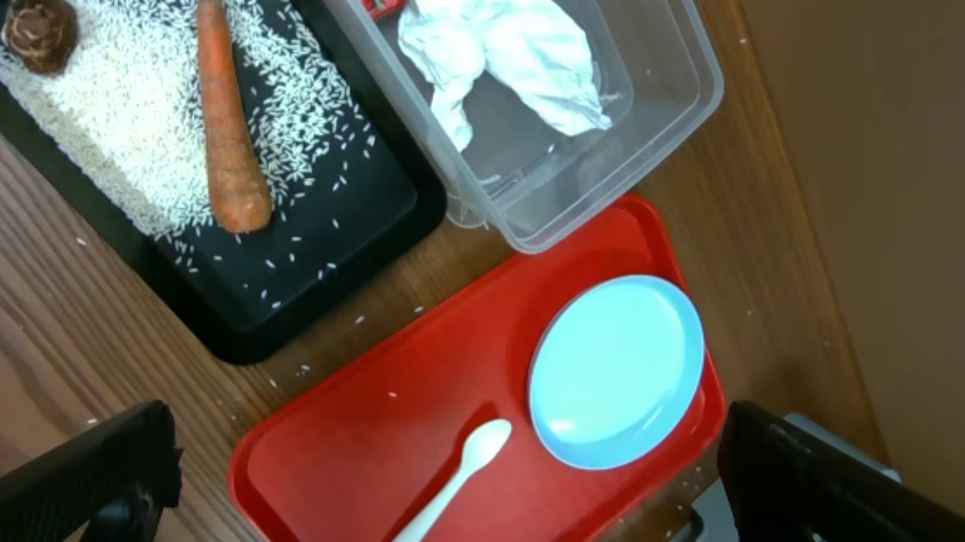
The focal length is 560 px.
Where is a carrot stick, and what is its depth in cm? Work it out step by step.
Location: (239, 203)
Endpoints: (197, 26), (248, 231)
Size in pixels = √((248 - 197)² + (231 - 26)²) = 211 px
True size ≈ 12.8 cm
Distance = focal length × true size / size in pixels = 560 × 12.8 / 211 = 34.0 cm
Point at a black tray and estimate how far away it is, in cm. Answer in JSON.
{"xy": [390, 206], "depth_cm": 41.5}
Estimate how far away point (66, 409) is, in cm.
36.9
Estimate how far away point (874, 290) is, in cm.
55.7
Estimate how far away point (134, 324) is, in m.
0.373
